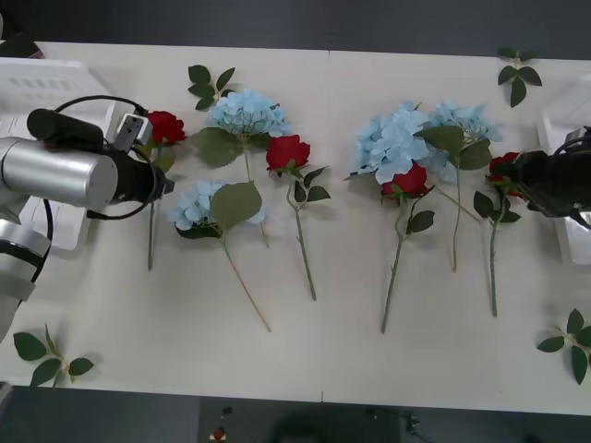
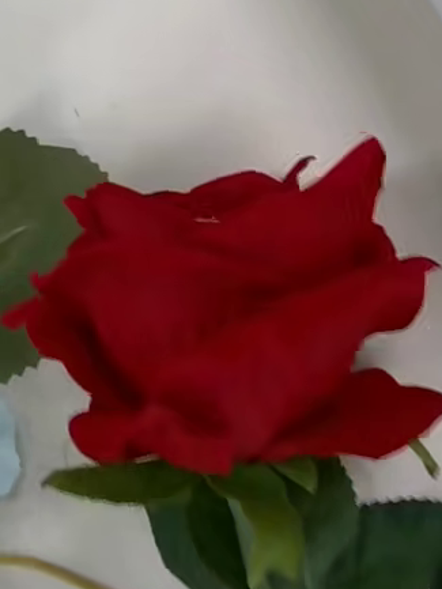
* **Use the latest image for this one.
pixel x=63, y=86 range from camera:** 6.1 inches
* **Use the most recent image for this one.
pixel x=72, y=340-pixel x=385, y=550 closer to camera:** pixel x=72, y=340
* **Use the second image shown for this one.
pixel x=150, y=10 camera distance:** 5.7 inches
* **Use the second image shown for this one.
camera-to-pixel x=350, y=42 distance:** 5.2 inches
